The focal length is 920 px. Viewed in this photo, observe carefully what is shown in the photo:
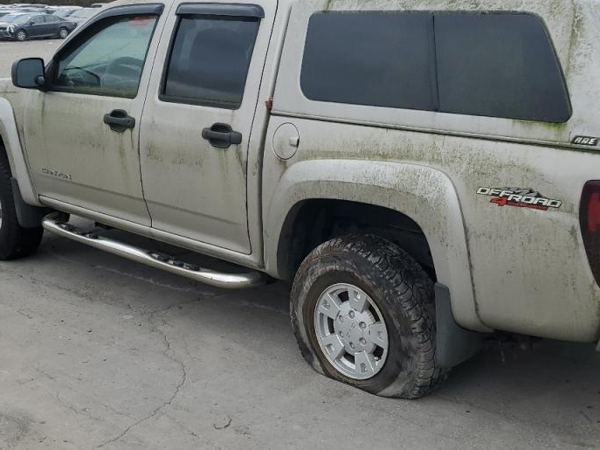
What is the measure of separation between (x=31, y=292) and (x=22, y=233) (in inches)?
27.8

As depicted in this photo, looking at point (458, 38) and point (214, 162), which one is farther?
point (214, 162)

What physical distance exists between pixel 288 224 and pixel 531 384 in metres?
1.48

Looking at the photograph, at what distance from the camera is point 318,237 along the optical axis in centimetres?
479

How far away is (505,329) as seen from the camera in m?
3.93

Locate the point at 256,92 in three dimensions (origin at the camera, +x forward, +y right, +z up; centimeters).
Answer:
(472, -22, 68)

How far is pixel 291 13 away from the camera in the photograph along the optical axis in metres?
4.70

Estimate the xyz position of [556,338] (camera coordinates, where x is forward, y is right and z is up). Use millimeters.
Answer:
(3797, 1075, -476)

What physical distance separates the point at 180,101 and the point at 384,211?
1.40 m

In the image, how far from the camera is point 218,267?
5977 mm

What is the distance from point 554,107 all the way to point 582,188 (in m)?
0.37

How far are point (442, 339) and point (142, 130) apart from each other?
2198 millimetres

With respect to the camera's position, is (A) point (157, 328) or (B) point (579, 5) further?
(A) point (157, 328)

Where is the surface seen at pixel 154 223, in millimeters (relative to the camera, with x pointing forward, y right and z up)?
(5469, -864, 11)

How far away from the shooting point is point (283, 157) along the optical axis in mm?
4572

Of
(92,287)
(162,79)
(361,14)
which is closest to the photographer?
(361,14)

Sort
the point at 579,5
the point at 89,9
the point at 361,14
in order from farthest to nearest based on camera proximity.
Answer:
the point at 89,9 → the point at 361,14 → the point at 579,5

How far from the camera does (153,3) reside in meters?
5.44

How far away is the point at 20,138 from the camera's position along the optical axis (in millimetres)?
6255

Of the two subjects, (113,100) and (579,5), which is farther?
(113,100)

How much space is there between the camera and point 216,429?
4.21 metres

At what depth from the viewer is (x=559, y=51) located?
3664 millimetres

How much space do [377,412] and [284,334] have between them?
114cm
